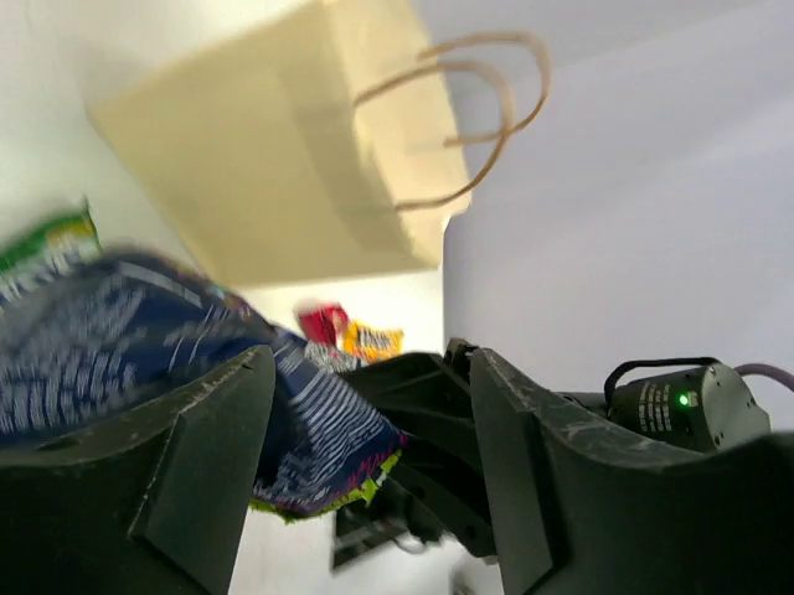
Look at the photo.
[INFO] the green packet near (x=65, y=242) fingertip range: 35.0 cm
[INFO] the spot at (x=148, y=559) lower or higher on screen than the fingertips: Lower
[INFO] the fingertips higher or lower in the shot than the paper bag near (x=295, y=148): Lower
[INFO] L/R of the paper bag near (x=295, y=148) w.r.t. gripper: Left
